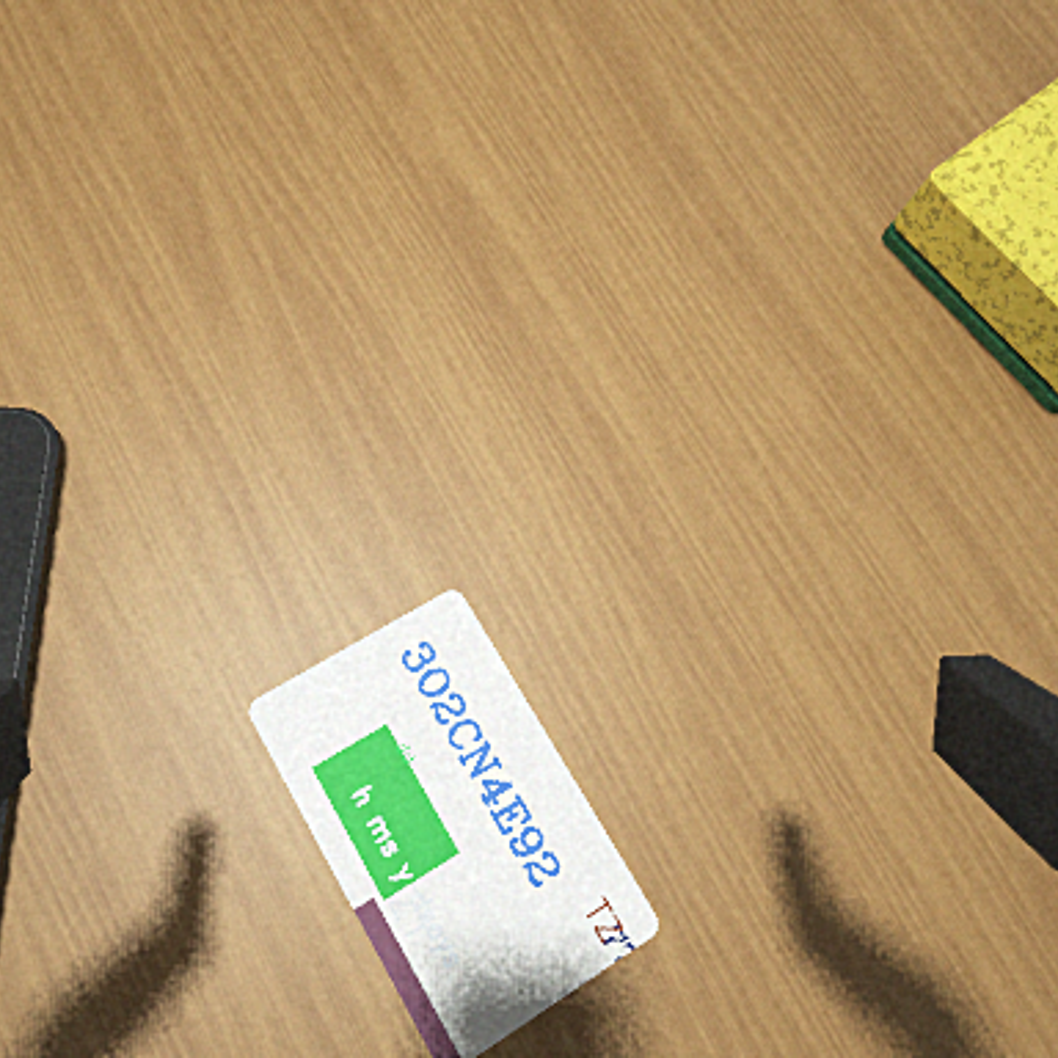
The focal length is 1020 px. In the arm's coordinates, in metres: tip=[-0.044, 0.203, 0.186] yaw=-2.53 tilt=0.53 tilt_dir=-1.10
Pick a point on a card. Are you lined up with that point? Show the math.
Card: at (453, 827)
Where the gripper would land: (440, 773)
Error right in the picture ≈ 0.003 m
Error up in the picture ≈ -0.012 m
Picture right, in the arm's axes = (cos(yaw), sin(yaw)) = (cos(-2.53), sin(-2.53)) = (-0.819, -0.574)
Picture up, in the arm's axes = (-sin(yaw), cos(yaw)) = (0.574, -0.819)
Move = error right × picture right + error up × picture up = 0.003 × (-0.819, -0.574) + (-0.012) × (0.574, -0.819) = (-0.009, 0.008) m
Target = tip + move = (-0.044, 0.203) + (-0.009, 0.008) = (-0.053, 0.211) m
Distance to move = √((-0.009)² + 0.008²) = 0.012 m
Lined up (within 0.02 m)? 0.012 < 0.02, so yes
